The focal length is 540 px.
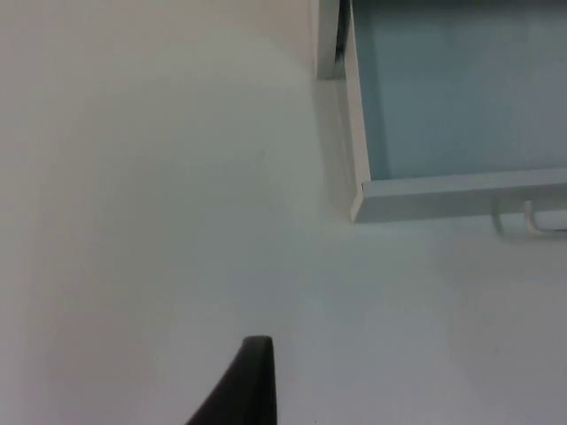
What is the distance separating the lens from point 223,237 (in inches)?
17.07

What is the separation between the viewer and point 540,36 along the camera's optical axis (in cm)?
46.7

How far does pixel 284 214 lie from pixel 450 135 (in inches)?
6.11

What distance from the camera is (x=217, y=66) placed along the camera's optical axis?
496 mm

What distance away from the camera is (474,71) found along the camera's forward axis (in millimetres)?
469

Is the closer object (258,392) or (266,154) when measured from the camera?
(258,392)

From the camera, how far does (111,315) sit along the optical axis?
0.413 meters

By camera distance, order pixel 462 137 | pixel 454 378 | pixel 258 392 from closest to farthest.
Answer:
pixel 258 392 < pixel 454 378 < pixel 462 137

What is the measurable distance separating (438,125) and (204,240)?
219 mm

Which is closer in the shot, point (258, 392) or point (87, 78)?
point (258, 392)

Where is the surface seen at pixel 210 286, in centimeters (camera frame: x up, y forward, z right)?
(-4.9, 41.9, -5.9)

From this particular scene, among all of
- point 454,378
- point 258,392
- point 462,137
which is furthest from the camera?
point 462,137

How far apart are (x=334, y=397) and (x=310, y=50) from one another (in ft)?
0.995

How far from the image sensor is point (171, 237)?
43.5cm

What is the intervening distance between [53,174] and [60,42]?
13.9 cm

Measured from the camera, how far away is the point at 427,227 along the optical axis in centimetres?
43.4

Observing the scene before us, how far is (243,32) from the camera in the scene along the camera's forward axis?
1.671ft

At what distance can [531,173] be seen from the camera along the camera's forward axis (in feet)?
1.215

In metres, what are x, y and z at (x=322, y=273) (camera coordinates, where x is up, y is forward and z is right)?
(-0.039, 0.421, 0.027)

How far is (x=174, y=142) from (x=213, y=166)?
41 millimetres

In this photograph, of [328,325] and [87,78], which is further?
[87,78]

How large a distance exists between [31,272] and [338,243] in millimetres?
241

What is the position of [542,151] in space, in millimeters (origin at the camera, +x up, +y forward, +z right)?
(59, 454, 211)
